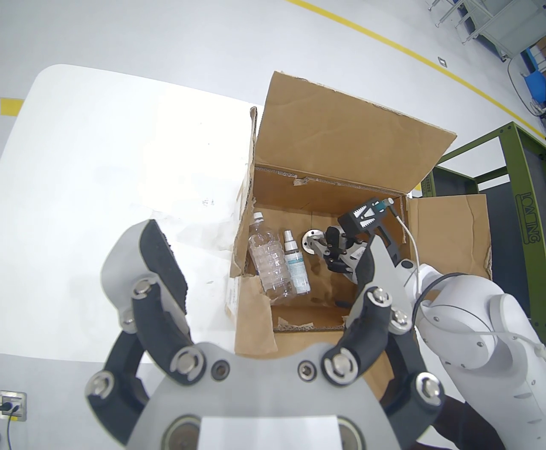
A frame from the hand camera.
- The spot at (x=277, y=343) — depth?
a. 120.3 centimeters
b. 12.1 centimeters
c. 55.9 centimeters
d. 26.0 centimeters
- d.
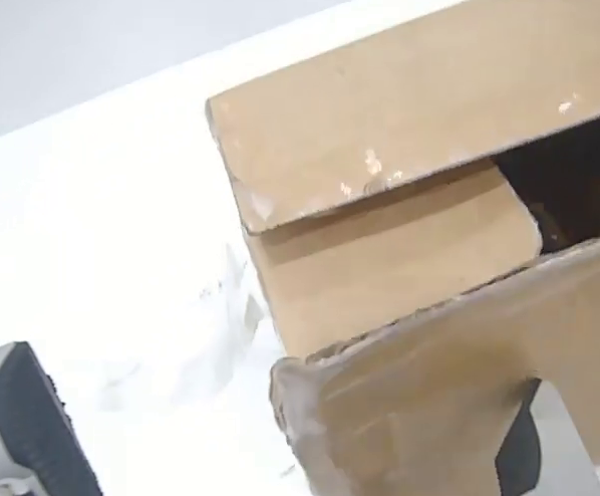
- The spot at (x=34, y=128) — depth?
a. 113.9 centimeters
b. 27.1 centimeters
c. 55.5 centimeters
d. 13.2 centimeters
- c.
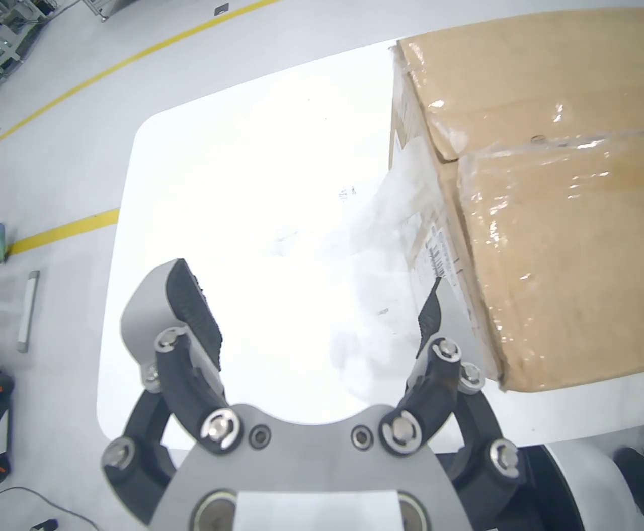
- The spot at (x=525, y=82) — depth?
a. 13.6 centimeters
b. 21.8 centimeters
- a.
